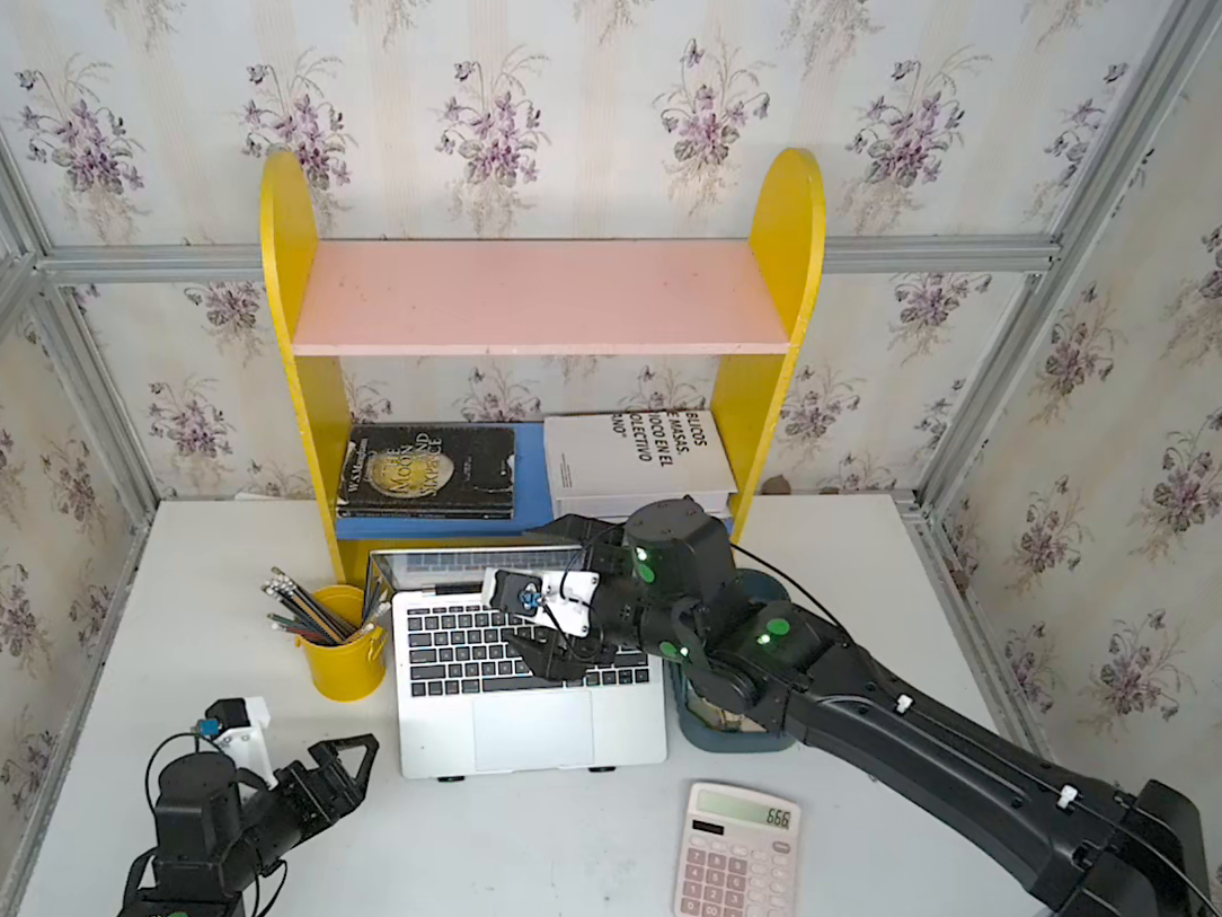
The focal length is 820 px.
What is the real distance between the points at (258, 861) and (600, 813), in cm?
39.4
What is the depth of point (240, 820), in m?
0.650
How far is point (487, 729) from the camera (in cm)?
94.4
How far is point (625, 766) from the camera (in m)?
0.944
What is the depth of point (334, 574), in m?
1.056
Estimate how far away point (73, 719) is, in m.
1.042
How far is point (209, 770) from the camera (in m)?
0.635
